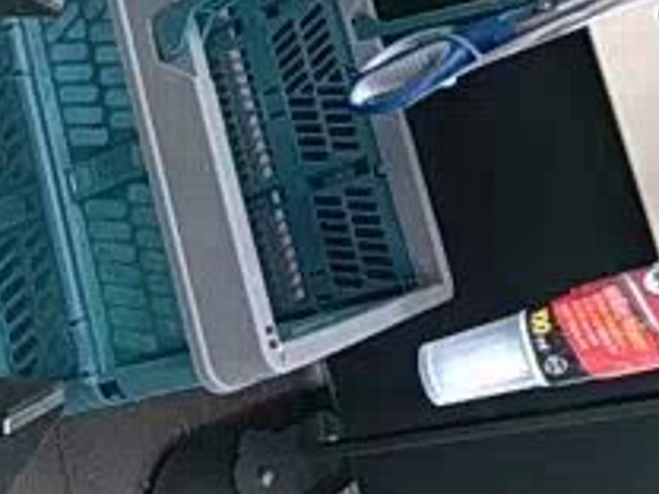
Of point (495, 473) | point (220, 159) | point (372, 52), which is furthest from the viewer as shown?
point (495, 473)

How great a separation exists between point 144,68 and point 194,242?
0.219ft

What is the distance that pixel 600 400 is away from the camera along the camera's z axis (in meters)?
0.41

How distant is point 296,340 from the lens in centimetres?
25.4

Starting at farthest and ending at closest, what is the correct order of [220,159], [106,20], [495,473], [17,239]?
[495,473]
[17,239]
[106,20]
[220,159]

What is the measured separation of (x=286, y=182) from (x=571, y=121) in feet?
0.61

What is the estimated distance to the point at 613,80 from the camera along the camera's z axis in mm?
373

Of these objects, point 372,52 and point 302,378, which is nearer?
point 372,52

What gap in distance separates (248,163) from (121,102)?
20.6 cm

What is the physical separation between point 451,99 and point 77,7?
0.839 feet

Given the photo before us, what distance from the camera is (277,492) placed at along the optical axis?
460 millimetres

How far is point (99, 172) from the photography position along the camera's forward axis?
273mm

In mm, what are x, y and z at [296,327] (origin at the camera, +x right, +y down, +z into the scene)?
(-15, 37, 328)

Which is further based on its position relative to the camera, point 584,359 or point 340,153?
point 340,153

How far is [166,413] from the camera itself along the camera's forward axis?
40.4 centimetres

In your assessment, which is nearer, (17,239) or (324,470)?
(17,239)

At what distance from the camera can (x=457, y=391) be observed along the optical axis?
320 millimetres

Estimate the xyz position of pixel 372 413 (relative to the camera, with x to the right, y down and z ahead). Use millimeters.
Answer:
(33, 124, 525)

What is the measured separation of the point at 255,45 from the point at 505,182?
19.2 centimetres

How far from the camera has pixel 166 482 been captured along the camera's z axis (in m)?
0.39

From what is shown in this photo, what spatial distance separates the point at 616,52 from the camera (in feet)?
1.22

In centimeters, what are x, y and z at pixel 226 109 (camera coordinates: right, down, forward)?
(-7.0, -9.6, 47.5)

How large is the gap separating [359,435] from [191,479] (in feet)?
0.54
